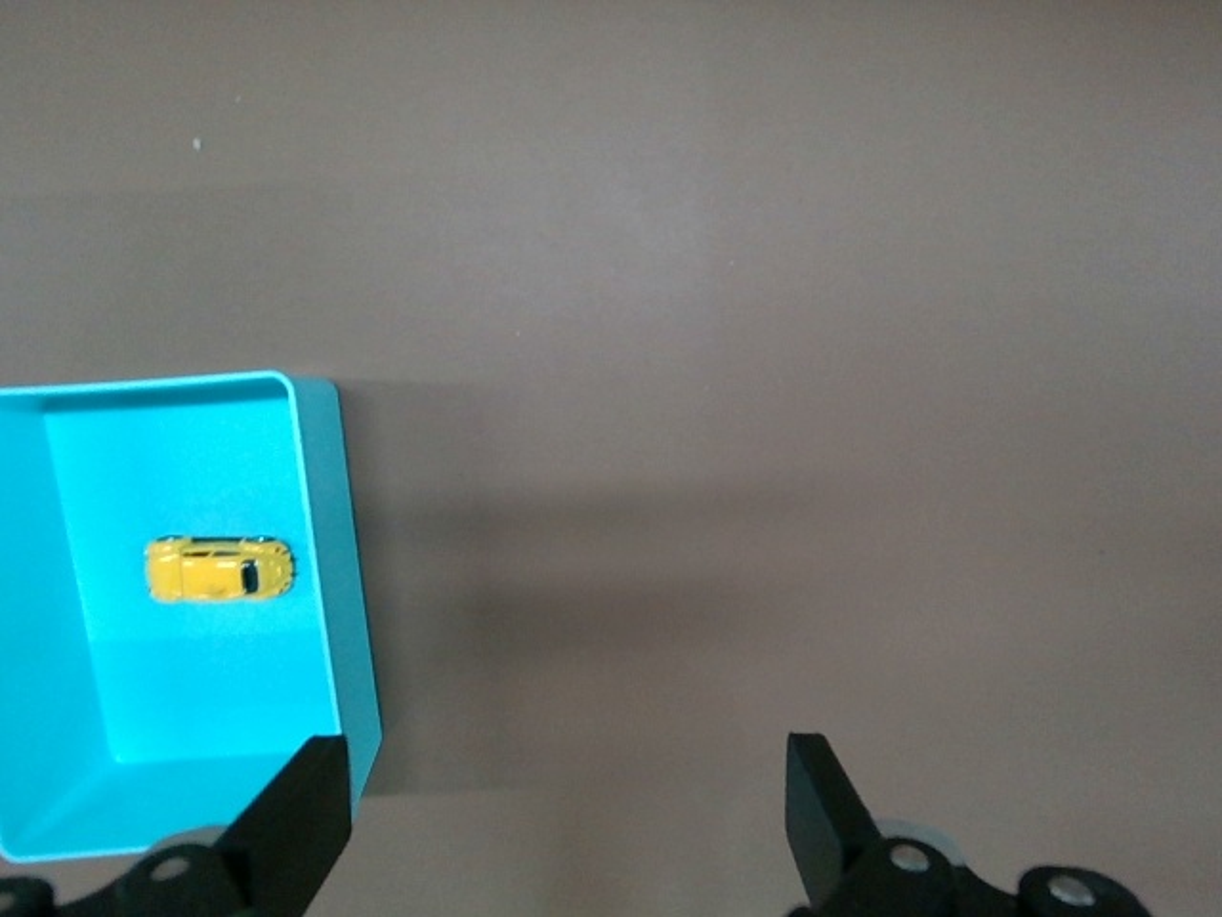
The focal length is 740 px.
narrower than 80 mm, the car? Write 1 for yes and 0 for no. 1
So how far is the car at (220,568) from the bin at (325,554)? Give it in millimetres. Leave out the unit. 115
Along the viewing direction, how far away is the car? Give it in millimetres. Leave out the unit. 546
